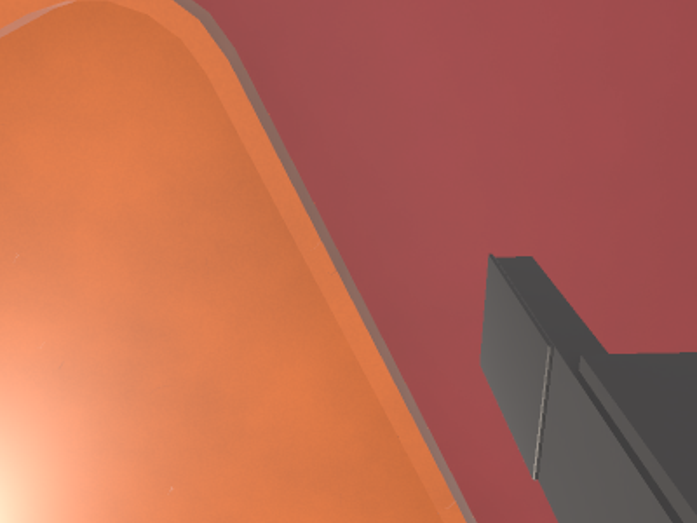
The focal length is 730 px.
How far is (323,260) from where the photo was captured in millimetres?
187

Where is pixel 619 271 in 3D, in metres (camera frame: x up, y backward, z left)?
(-0.002, -0.220, -0.078)

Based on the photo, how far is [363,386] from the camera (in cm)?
22.5

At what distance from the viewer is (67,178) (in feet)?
0.634

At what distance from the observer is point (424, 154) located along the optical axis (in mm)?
201

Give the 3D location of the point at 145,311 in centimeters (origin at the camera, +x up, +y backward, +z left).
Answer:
(-1.4, -21.0, 5.9)

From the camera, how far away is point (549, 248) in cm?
21.5

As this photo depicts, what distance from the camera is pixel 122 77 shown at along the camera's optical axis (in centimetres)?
18.4

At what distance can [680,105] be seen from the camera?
0.662 feet

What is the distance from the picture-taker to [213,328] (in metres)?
0.214
